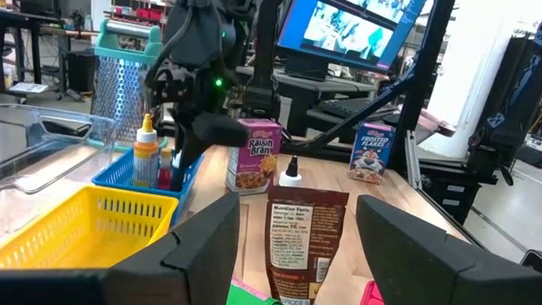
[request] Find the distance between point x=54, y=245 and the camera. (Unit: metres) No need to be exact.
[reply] about 0.30 m
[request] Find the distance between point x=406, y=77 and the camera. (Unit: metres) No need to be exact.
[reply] about 0.73 m
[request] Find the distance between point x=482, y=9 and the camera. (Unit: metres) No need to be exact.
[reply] about 2.66 m
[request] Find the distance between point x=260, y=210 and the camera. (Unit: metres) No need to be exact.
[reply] about 0.51 m
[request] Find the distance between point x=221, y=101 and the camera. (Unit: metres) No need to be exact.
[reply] about 0.40 m
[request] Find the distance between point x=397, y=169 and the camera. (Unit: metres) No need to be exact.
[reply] about 0.81 m
